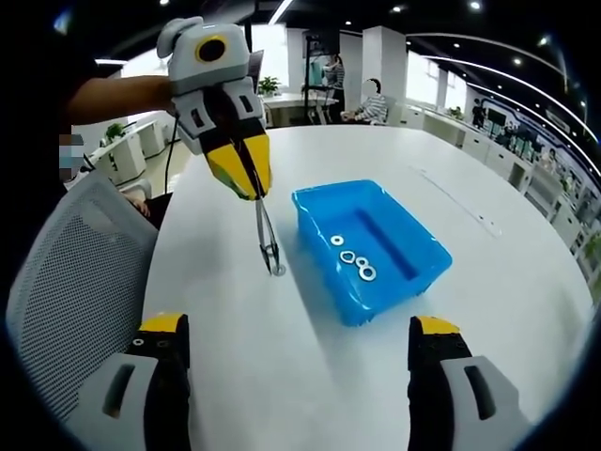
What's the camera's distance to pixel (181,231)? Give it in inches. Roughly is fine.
roughly 11 inches

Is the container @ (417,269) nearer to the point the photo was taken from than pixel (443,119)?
yes

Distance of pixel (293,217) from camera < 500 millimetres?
yes

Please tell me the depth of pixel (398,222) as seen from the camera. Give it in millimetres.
roughly 227 millimetres

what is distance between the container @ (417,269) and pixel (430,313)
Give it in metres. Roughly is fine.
roughly 0.06 metres

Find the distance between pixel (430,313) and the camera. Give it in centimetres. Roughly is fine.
roughly 17 centimetres

